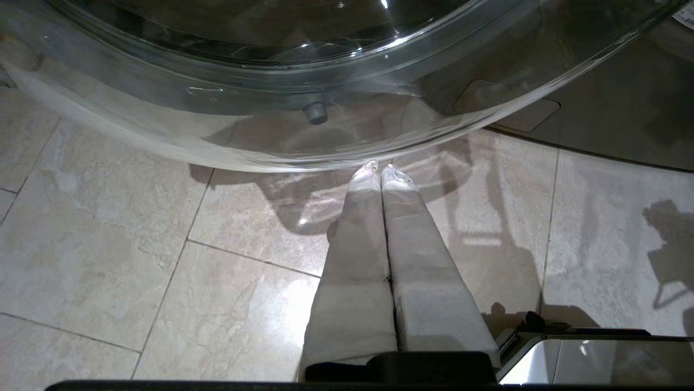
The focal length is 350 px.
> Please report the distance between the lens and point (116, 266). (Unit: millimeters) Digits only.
661
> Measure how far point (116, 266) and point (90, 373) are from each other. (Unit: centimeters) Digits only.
18.3
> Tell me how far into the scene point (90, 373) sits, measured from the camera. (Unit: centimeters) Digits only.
61.2
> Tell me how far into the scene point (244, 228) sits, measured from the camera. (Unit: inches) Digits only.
27.0
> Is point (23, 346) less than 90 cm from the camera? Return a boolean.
true
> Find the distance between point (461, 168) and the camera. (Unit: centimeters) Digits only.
72.8
